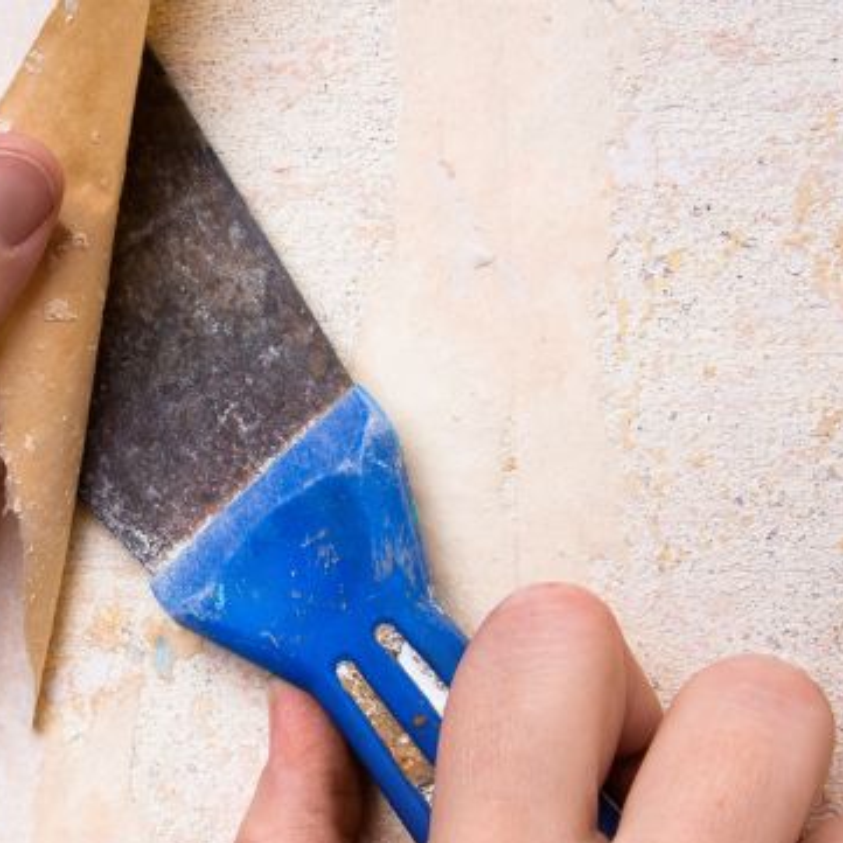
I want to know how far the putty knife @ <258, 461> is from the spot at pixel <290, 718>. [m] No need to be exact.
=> 0.05 metres.
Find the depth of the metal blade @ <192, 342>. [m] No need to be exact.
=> 0.40 metres.
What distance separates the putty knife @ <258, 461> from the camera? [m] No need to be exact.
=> 0.40 metres.
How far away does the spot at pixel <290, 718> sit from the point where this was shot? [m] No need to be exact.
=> 0.41 metres.
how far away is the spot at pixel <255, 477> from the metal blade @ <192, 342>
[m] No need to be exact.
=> 0.03 metres.
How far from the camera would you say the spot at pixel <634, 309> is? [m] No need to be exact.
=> 0.40 metres.
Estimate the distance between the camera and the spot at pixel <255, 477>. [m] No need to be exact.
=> 0.40 metres.
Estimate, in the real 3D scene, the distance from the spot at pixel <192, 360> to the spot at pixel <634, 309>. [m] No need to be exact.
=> 0.08 metres.
